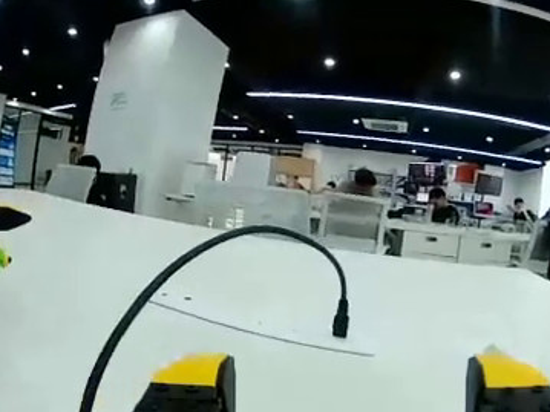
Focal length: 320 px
the camera and the spot at pixel (308, 5) more than 6 m apart?
Answer: Nope.
What's the straight distance from the spot at pixel (524, 360) over to the spot at pixel (308, 5)? Use m. Roughly is fine. Digits only.
Answer: 3.6
Find which of the spot at pixel (322, 46) and the spot at pixel (262, 75) lies farther from the camera.
Answer: spot at pixel (262, 75)
I want to know how far the spot at pixel (324, 345) is from the camera. Use m. Roughly is fine. Digits only.
Answer: 0.3
Is it the spot at pixel (451, 111) or the spot at pixel (224, 247) that's closer to the camera?
Answer: spot at pixel (224, 247)
So how far is the spot at pixel (324, 345) from the spot at pixel (224, 247)? Use m. Roughly is fine. Digits only.
Answer: 0.5
the camera and the spot at pixel (524, 360) more than 0.6 m apart?
Answer: Nope.
